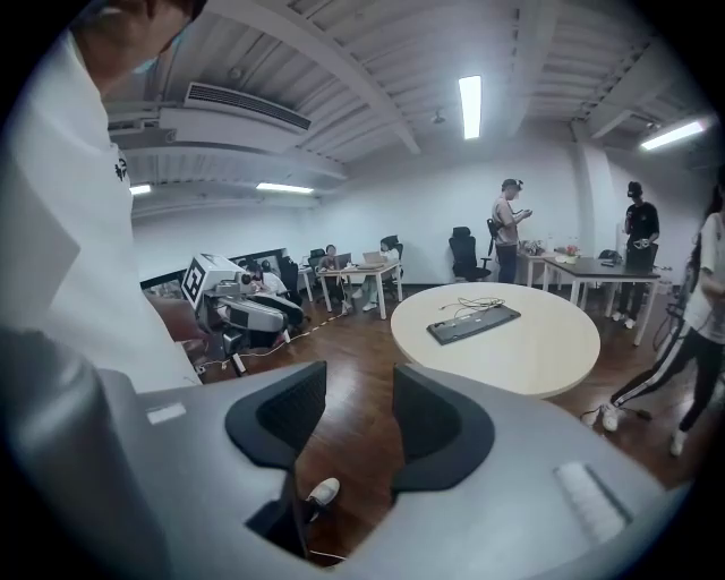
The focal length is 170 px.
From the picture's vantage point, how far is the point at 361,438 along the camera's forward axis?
75.3 cm

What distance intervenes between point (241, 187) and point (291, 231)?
1.556m

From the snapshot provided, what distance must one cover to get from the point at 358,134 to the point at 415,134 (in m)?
0.973

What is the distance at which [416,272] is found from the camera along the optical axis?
10.076 feet

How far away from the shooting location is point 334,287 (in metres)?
2.784

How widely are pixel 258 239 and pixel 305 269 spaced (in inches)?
49.17

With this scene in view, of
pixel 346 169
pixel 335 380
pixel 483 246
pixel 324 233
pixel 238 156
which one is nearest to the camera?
pixel 335 380

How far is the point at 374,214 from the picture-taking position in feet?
10.286

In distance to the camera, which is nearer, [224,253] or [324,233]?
[224,253]

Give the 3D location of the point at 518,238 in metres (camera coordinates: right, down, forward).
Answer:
(1.860, -0.539, 1.579)

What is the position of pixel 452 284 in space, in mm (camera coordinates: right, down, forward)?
(597, 9, 1053)

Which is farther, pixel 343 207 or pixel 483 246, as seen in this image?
pixel 343 207

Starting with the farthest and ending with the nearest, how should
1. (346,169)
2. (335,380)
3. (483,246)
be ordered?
(346,169), (483,246), (335,380)

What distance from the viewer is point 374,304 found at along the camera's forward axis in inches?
101.51

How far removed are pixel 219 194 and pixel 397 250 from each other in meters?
3.177

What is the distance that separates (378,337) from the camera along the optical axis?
1765 millimetres

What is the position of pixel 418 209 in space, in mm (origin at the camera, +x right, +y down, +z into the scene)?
(966, -1292, 2729)

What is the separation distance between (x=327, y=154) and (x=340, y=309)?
2669 millimetres

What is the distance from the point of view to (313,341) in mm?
1850

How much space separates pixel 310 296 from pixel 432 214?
2682 mm

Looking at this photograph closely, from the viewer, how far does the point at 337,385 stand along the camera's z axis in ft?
3.862

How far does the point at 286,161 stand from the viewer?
78.81 inches

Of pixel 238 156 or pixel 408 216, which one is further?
pixel 408 216
